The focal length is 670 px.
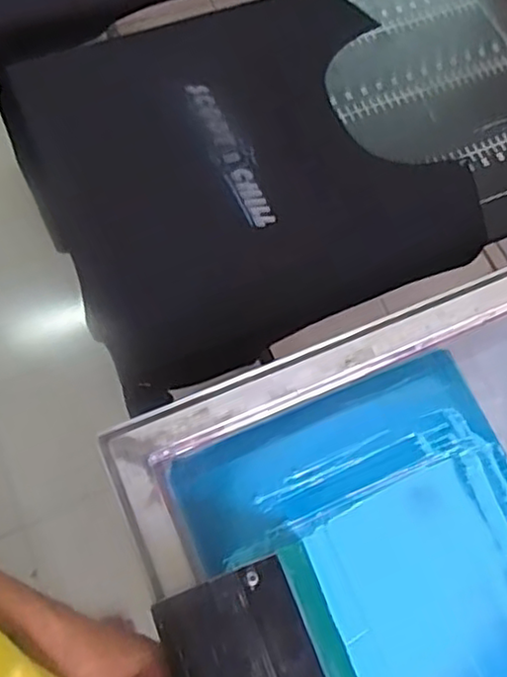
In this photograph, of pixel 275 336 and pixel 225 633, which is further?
pixel 275 336

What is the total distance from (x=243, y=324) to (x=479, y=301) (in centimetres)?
23.4

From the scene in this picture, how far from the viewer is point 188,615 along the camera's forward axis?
506 mm

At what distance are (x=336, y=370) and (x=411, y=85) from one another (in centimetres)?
37.3

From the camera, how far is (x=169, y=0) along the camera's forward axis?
2.737 ft

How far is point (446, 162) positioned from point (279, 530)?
1.391ft

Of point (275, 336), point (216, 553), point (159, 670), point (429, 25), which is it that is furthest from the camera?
point (429, 25)

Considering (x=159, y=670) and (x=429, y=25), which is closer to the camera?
(x=159, y=670)

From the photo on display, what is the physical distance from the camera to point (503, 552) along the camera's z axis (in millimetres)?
562

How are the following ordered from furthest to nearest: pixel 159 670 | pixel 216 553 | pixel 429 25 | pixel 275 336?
pixel 429 25, pixel 275 336, pixel 216 553, pixel 159 670

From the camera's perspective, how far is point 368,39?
781mm

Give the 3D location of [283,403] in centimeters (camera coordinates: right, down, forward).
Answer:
(2.7, 5.8, 60.2)

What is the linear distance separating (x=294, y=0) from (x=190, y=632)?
0.692 metres

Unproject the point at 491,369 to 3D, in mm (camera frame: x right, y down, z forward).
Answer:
(228, 29, 628)

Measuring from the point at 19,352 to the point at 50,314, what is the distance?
119 millimetres

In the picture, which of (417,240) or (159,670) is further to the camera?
(417,240)

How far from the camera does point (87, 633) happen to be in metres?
0.490

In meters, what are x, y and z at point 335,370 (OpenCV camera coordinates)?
(0.074, 0.028, 0.596)

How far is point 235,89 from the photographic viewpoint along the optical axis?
75.7cm

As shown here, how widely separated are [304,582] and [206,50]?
578 millimetres

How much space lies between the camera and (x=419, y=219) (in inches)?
27.31

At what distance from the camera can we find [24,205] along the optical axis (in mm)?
1647

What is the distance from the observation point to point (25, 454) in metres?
1.697
